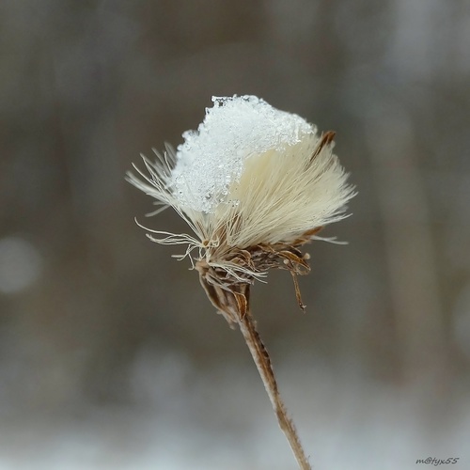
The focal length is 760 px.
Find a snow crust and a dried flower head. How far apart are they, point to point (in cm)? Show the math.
Snow crust: at (228, 148), depth ≈ 6.2 cm
Dried flower head: at (246, 194), depth ≈ 6.3 cm
Difference in the image plane ≈ 0.4 cm
Depth difference = 6.3 - 6.2 = 0.1 cm
Distance = √(difference in the image plane² + depth difference²) = √(0.4² + 0.1²) = 0.4 cm
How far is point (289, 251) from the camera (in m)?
0.063
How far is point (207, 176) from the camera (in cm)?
6.2
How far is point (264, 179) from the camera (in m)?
0.063
